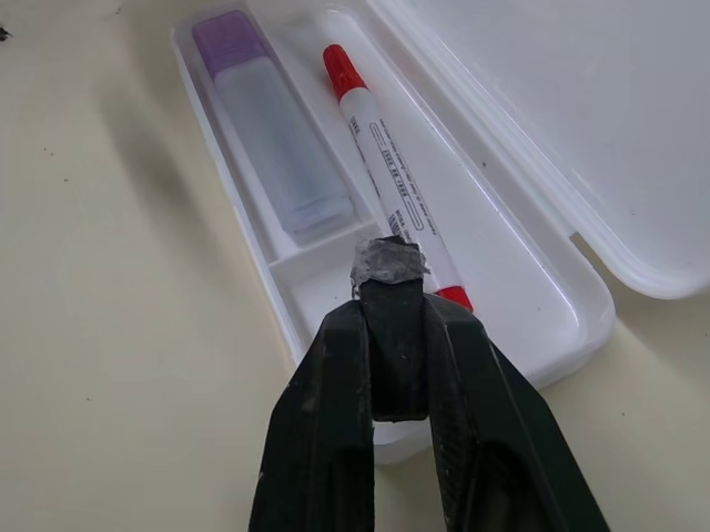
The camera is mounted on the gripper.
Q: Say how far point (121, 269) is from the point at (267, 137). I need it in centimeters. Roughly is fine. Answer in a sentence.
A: They're about 8 cm apart.
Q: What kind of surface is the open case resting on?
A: It is resting on a plain, cream-coloured surface.
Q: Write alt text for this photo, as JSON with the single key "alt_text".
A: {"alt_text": "A dark robot gripper over an open white plastic case holding a red-capped marker and a translucent container with a purple cap."}
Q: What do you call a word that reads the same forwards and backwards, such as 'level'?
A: A palindrome
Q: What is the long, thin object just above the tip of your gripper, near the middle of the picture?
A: A marker pen
